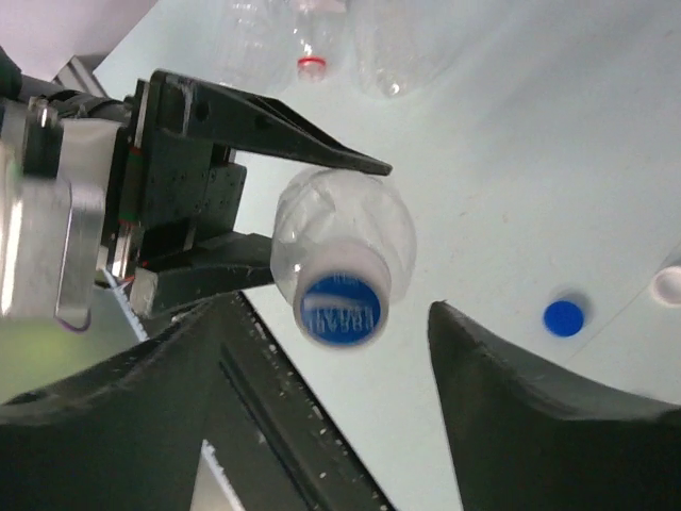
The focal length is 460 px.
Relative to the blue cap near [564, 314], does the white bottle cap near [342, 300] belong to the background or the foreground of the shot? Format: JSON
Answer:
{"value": "the foreground"}
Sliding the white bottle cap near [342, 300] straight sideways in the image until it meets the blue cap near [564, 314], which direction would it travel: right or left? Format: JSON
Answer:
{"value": "right"}
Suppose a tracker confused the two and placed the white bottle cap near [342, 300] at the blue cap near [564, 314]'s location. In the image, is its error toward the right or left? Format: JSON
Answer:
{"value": "right"}
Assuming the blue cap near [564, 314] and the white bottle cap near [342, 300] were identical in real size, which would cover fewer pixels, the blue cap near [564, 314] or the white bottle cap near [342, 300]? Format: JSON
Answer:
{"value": "the blue cap"}
